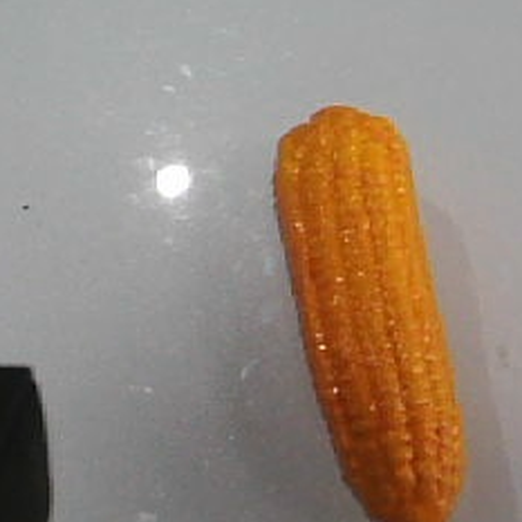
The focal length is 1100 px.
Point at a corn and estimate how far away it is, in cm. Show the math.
Location: (375, 339)
Edges: (304, 344), (440, 315)
Size in pixels = sqrt((440 - 304)^2 + (344 - 315)^2) = 139 px
Real size: about 4.1 cm
Depth = focal length * real size / size in pixels = 1100 * 4.1 / 139 = 32.4 cm
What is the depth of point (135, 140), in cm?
41.8
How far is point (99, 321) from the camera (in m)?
0.384
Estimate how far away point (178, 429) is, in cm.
36.0
